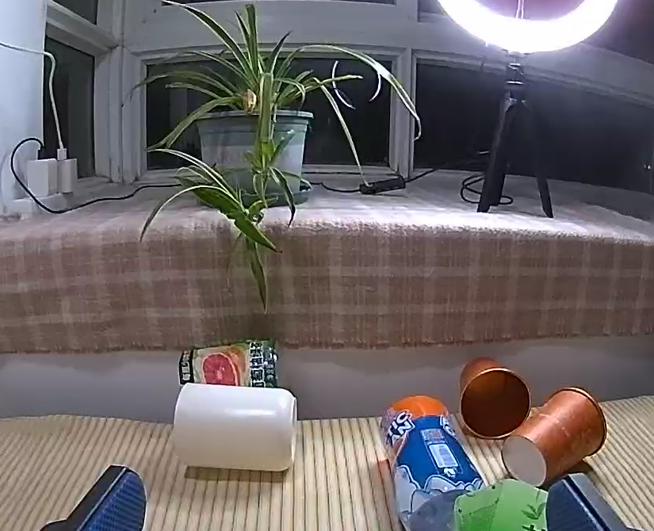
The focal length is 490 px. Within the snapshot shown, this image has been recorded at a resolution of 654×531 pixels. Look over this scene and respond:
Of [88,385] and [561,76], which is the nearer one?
[88,385]

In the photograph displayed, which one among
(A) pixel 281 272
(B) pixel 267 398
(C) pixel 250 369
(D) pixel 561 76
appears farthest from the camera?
(D) pixel 561 76

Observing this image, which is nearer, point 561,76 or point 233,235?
point 233,235

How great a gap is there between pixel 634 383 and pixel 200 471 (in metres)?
0.564

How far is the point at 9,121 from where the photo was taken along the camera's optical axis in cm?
58.7

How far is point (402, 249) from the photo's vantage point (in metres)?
0.486

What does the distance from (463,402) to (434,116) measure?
962 millimetres

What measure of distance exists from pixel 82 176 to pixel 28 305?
0.715 m

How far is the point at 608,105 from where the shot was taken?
126.3cm

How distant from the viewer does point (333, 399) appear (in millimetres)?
520

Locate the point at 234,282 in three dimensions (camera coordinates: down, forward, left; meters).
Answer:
(0.016, 0.480, 0.092)

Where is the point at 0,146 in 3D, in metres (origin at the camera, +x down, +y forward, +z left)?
(-0.187, 0.570, 0.462)

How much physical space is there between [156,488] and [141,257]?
0.225 metres

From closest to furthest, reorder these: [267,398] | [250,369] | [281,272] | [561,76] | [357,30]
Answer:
[267,398] < [250,369] < [281,272] < [357,30] < [561,76]

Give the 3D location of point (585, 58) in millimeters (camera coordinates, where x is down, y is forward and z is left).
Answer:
(-642, 1209, -746)

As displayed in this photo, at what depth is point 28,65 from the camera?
0.625 m

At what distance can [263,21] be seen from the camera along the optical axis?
1.106m

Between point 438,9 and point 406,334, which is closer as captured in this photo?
point 406,334

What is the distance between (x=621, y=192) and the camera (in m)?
1.316

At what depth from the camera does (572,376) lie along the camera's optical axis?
54.5 centimetres

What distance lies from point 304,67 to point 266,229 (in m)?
0.841

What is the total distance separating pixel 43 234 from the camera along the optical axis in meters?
0.458

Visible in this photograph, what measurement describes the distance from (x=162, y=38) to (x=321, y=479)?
3.637 feet
